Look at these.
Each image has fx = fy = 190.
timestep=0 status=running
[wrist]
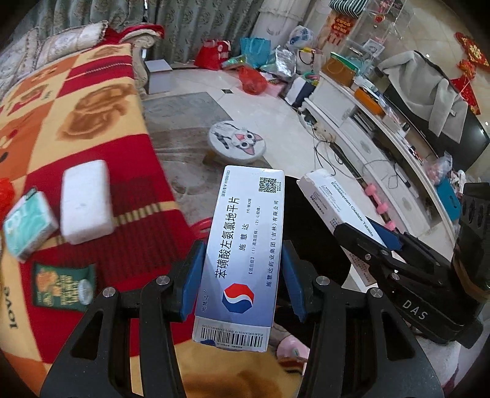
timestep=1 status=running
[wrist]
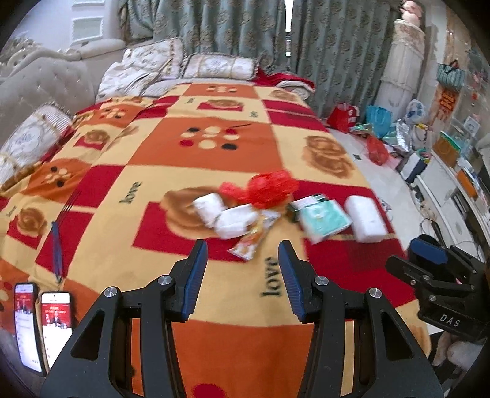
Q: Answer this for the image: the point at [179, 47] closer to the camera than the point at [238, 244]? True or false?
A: false
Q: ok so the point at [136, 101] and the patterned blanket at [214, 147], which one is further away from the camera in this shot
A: the point at [136, 101]
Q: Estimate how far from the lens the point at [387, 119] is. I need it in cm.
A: 151.7 cm
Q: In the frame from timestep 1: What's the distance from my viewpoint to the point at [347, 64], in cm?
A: 149.2 cm
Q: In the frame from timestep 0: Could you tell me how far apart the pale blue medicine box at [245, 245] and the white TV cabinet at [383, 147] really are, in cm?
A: 156.9 cm
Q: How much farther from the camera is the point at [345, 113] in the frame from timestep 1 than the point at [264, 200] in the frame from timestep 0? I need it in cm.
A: 161.1 cm
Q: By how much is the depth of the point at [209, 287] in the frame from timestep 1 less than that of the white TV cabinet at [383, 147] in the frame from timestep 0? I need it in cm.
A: 93.3 cm
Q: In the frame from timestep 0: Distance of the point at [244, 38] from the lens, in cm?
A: 149.6 cm
